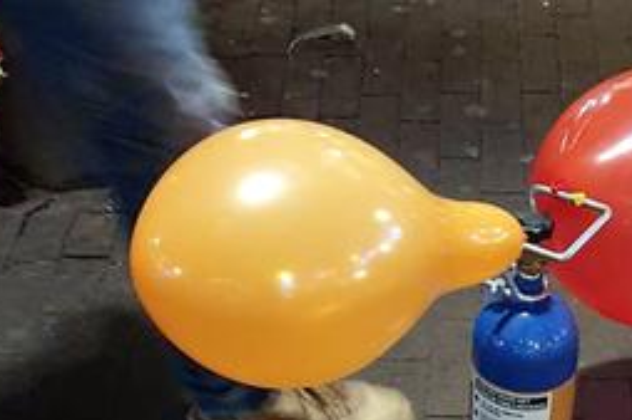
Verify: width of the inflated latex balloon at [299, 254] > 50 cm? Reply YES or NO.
NO
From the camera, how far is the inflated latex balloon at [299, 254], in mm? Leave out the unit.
2133
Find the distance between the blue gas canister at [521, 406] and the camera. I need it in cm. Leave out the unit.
244.3
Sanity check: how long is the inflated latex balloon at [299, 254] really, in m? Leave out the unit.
0.389
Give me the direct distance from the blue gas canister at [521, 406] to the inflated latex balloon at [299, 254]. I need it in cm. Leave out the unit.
42.8
